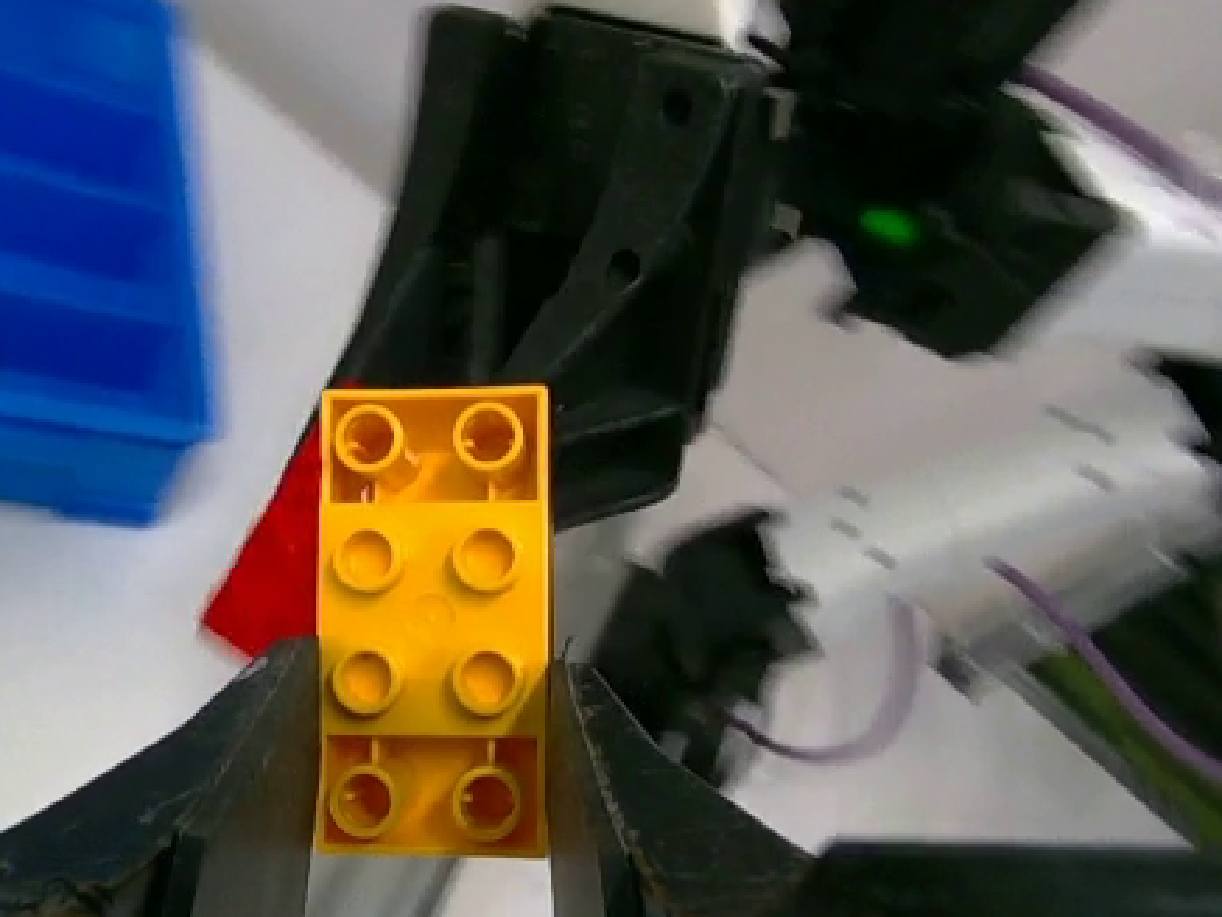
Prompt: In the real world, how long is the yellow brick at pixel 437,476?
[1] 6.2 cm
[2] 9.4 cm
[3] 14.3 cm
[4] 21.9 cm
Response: [1] 6.2 cm

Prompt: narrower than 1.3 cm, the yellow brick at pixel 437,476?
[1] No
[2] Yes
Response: [1] No

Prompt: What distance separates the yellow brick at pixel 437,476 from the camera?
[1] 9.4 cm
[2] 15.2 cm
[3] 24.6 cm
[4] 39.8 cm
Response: [2] 15.2 cm

